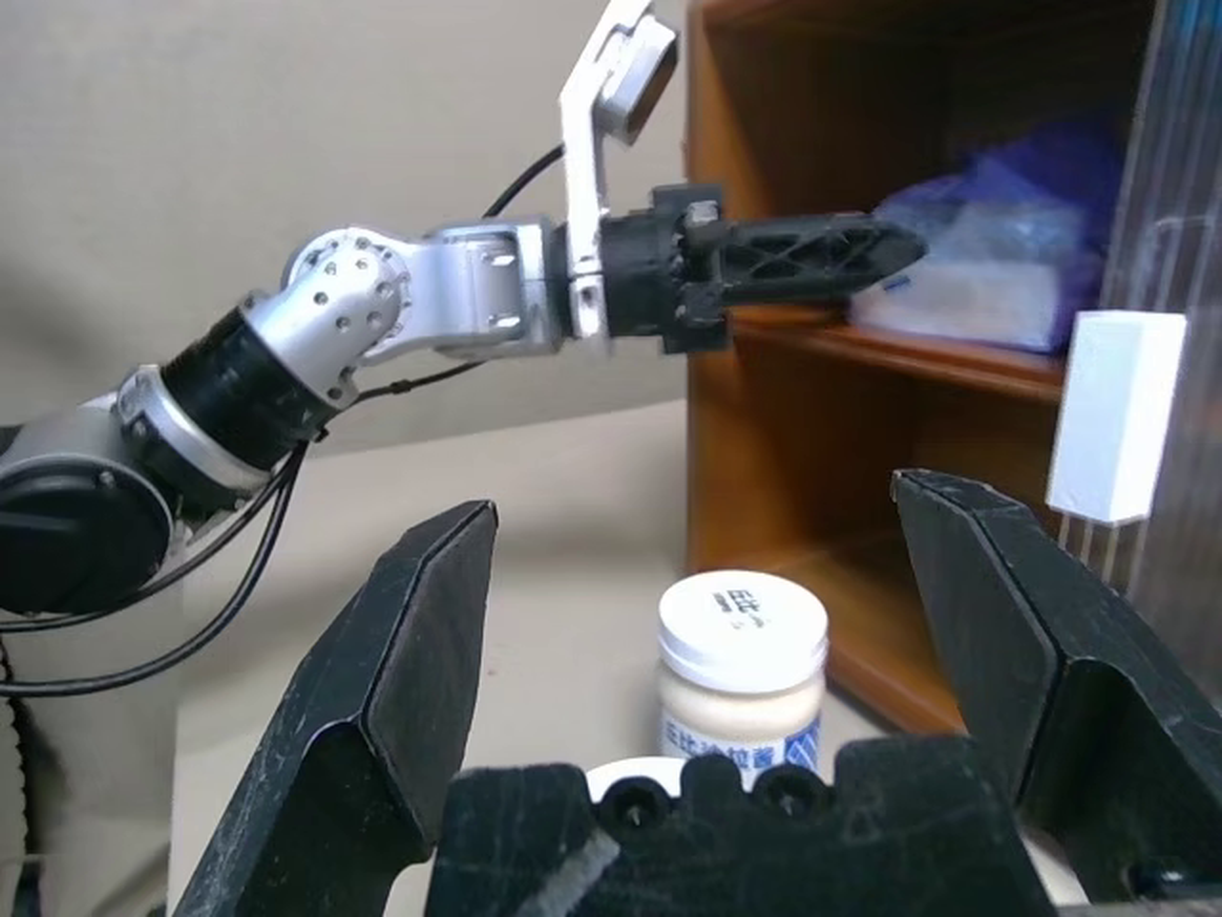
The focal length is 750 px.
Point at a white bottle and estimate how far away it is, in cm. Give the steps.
Position in the image: (739, 635)
Opposite edges: (659, 679), (823, 679)
Size in the image = 823 − 659 = 164 px
Real size ≈ 5.2 cm
Depth = focal length × real size / size in the image = 750 × 5.2 / 164 = 23.8 cm
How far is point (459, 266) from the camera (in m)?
0.289
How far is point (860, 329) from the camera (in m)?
0.316
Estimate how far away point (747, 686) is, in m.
0.218
